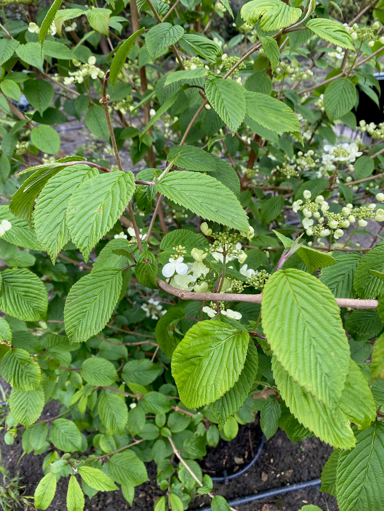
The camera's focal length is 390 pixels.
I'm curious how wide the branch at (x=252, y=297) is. 0.2 inches.
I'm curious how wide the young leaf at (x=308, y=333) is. 1.8 inches.
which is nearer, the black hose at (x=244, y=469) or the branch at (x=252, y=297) The branch.
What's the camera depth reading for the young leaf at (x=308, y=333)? 9.2 inches.
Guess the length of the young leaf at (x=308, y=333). 3.4 inches.
